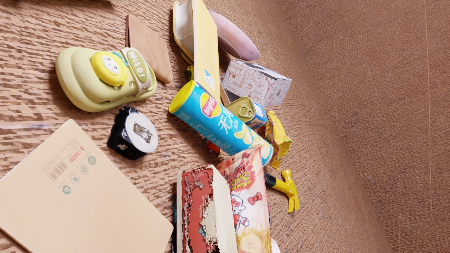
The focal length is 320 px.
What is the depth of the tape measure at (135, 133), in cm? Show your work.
Opposite edges: (114, 120), (156, 147)
Real span across the view ≈ 7.3 cm
Span in the image = √((156 − 114)² + (147 − 120)²) = 50 px
Distance = focal length × real span / span in the image = 320 × 7.3 / 50 = 46.7 cm
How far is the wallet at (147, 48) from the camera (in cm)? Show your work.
Opposite edges: (128, 13), (169, 83)
Real span across the view ≈ 15.2 cm
Span in the image = √((169 − 128)² + (83 − 13)²) = 81 px
Distance = focal length × real span / span in the image = 320 × 15.2 / 81 = 60.0 cm
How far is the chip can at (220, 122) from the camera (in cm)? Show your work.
Opposite edges: (176, 93), (269, 161)
Real span across the view ≈ 21.9 cm
Span in the image = √((269 − 176)² + (161 − 93)²) = 115 px
Distance = focal length × real span / span in the image = 320 × 21.9 / 115 = 60.9 cm
